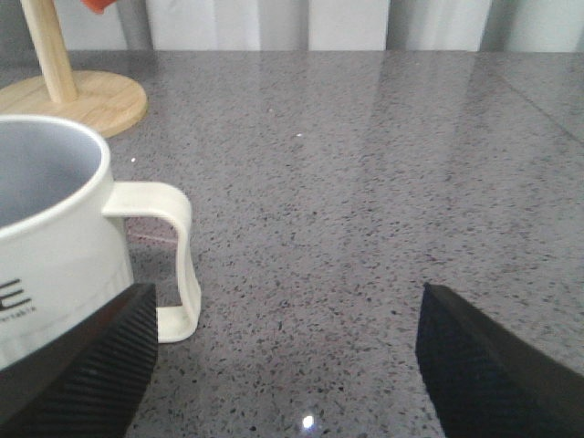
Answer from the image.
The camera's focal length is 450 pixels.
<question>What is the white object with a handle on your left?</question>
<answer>It is a mug.</answer>
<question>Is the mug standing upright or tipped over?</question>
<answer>The mug is standing upright.</answer>
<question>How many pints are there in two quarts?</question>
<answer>Four pints</answer>
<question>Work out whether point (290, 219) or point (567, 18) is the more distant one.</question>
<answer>Point (567, 18)</answer>
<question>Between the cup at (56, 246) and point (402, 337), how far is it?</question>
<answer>157 mm</answer>
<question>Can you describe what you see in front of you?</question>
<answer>A white mug with a grey inside sits on a speckled dark countertop, with a round wooden base and post behind it and two dark gripper fingers in the foreground.</answer>
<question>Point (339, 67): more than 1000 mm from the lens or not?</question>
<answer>No</answer>
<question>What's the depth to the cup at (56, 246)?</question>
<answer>138 mm</answer>
